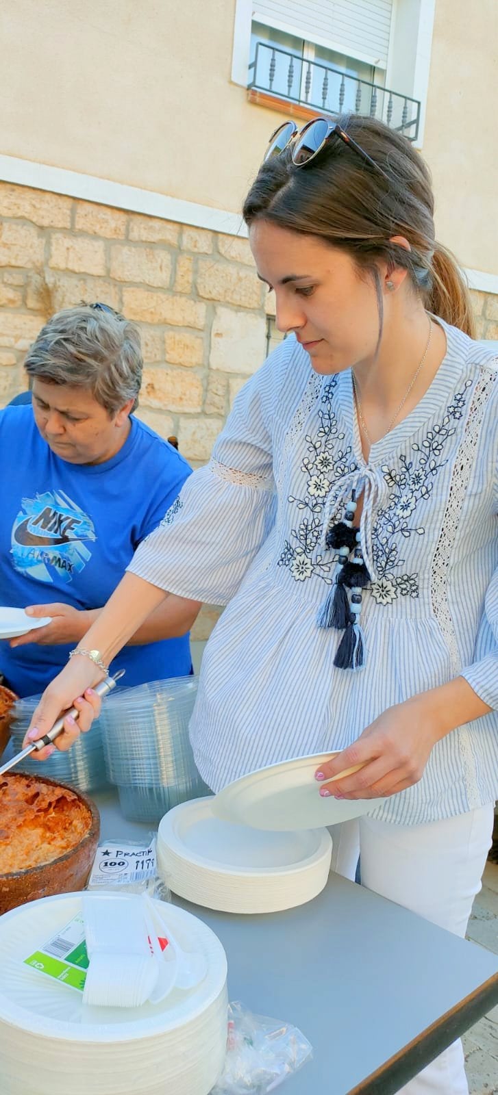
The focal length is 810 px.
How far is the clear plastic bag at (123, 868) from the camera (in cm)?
103.4
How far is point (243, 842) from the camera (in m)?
1.076
